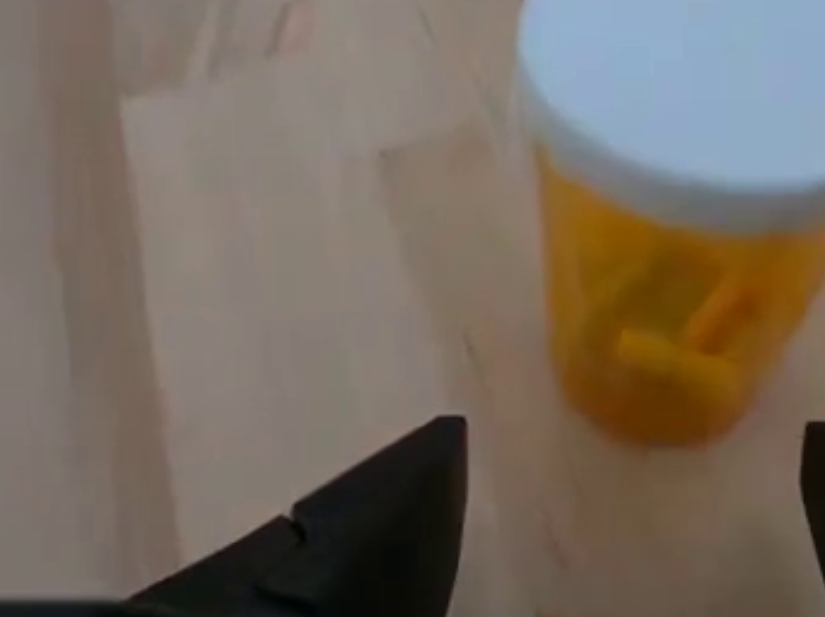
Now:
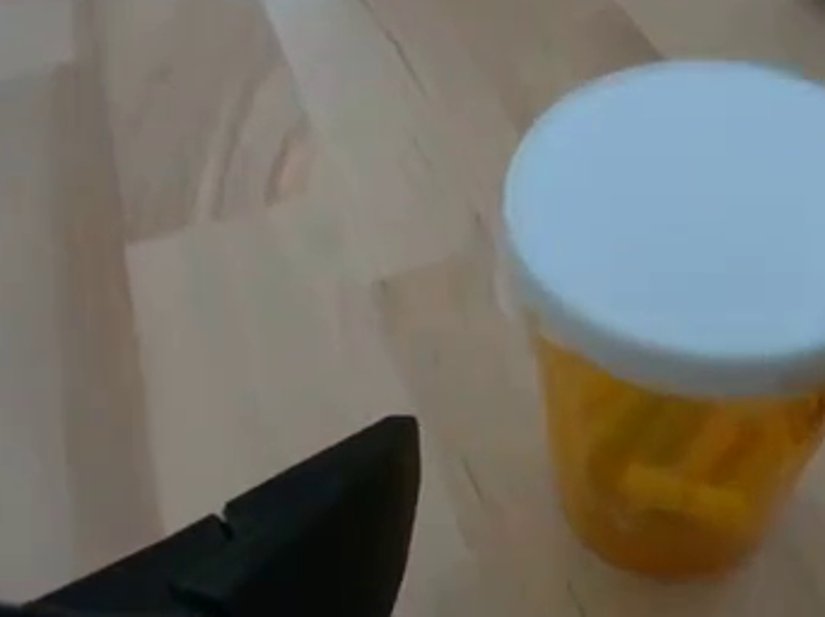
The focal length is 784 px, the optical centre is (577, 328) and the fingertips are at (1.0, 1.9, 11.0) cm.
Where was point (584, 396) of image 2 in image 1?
[583, 248]
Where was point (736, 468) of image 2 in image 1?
[727, 337]
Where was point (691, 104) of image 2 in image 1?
out of view
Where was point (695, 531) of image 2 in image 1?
[685, 391]
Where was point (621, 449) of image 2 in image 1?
[616, 316]
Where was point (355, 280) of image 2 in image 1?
[358, 150]
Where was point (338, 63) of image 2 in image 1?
out of view
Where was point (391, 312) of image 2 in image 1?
[393, 182]
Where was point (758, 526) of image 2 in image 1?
[745, 393]
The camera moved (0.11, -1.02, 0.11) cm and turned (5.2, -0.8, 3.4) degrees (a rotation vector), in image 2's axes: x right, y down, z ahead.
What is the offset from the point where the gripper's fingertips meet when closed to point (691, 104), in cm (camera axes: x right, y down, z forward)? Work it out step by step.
Match in image 1: out of view, so can't triangulate
Depth by eye: about 9.2 cm
Right of the camera = (x - centre x) * depth / focal length = (691 - 577) * 9.2 / 784 = 1.3 cm
Down from the camera = (y - centre y) * depth / focal length = (104 - 328) * 9.2 / 784 = -2.6 cm
Offset = (right, down, depth) - fingertips = (1.3, -2.6, 9.2) - (1.0, 1.9, 11.0) = (0.3, -4.5, -1.8) cm
If I closed now, would that point be between the fingertips? no
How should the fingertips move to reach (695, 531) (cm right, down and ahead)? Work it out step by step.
Match in image 1: (685, 391)
Lens distortion: small
Corrected for the turn = (685, 391) rotated by (-5.2, 0.8, -3.4) degrees = (703, 457)
Parallax in y = 457 - 531 = -74 px
Pixels from centre = 457 - 328 = 129 px
Depth = (focal length * move down - pixels from centre * move ahead) / parallax = (784 * (-1.02) - 129 * 0.11) / (-74) = (-799.68 - 14.19) / (-74) = -813.87 / (-74) = 11.0 cm
Right of the camera = (x - centre x) * depth / focal length = (695 - 577) * 11.0 / 784 = 1.7 cm
Down from the camera = (y - centre y) * depth / focal length = (531 - 328) * 11.0 / 784 = 2.8 cm
Offset = (right, down, depth) - fingertips = (1.7, 2.8, 11.0) - (1.0, 1.9, 11.0) = (0.7, 0.9, 0.0) cm
If I closed now, would that point be between the fingertips? yes
